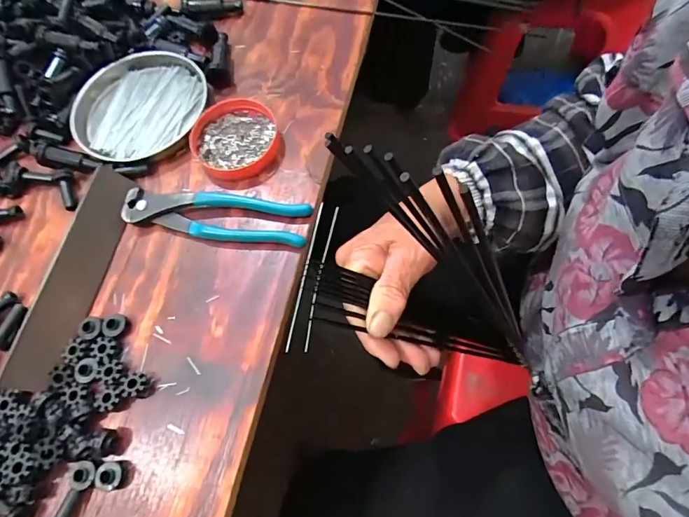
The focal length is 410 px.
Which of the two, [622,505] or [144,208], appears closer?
[622,505]

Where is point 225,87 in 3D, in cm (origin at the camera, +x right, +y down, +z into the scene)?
(-12.3, -17.7, 42.6)

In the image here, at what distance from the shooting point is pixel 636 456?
20.8 cm

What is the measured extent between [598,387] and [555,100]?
0.820 feet

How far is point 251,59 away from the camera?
1.455 feet

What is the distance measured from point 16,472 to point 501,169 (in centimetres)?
40.5

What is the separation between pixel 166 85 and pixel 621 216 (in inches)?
16.95

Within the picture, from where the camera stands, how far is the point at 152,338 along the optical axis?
332 millimetres

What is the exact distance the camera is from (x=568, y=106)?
1.121ft

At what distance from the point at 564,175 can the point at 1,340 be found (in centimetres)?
47.7

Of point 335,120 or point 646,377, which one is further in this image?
point 335,120

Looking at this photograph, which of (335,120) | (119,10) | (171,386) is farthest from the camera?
(119,10)

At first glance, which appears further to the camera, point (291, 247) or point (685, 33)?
point (291, 247)

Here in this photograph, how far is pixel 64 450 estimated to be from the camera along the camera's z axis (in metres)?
0.287

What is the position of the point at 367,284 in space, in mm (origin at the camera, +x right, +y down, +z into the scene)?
(16, 18, 290)

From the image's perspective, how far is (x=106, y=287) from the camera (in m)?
0.354

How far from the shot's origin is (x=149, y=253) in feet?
1.194

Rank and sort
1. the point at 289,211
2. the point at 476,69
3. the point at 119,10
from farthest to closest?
the point at 476,69
the point at 119,10
the point at 289,211

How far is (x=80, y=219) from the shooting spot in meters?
0.377

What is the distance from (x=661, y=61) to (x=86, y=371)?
1.408 feet

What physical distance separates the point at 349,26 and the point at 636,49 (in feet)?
0.953

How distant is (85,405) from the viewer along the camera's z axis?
0.303m

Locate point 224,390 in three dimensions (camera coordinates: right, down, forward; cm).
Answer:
(-9.0, 9.9, 31.1)
